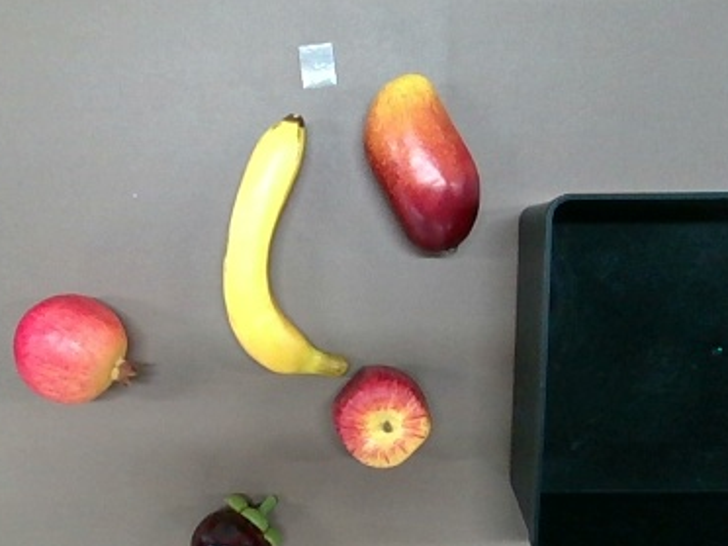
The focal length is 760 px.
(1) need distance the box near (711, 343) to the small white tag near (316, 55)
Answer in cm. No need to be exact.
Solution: 36 centimetres.
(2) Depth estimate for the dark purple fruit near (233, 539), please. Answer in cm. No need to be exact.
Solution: 55 centimetres.
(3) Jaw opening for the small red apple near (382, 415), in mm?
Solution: 65 millimetres.
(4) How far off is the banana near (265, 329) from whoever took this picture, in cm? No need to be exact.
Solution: 54 centimetres.
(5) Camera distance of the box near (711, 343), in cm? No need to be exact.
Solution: 56 centimetres.
